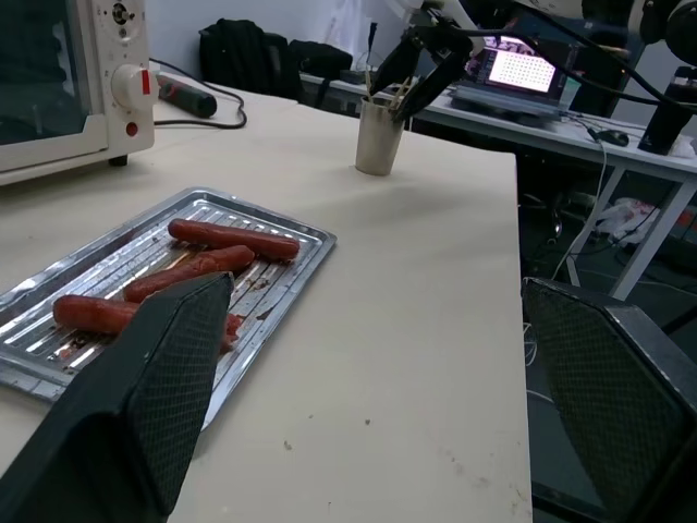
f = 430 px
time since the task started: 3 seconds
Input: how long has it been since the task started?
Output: it's been 3 seconds since the task started.
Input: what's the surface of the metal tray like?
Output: shiny with raised ridges
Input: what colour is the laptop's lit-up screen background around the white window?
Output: purple or pinkish
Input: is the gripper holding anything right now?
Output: no, the jaws are open with nothing between them.
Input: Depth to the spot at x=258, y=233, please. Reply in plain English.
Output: About 31.8 centimeters from the camera.
